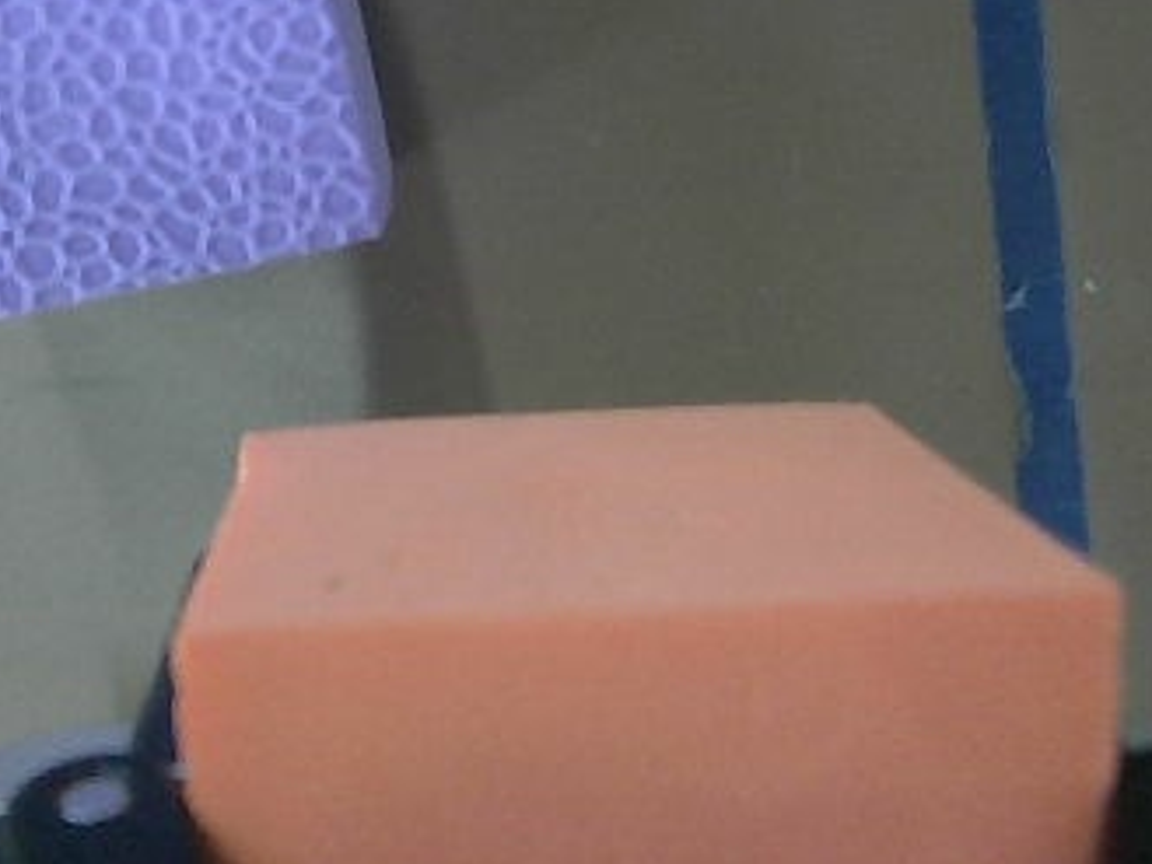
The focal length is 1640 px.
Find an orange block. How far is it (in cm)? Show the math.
Pixel: (674, 739)
Edge pixels: (183, 738), (1115, 738)
Apparent size = 1115 − 183 = 932 px
Physical size ≈ 6.0 cm
Distance = focal length × physical size / apparent size = 1640 × 6.0 / 932 = 10.6 cm
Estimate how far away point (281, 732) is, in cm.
10.5
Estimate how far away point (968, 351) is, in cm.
24.8
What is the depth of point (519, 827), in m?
0.106
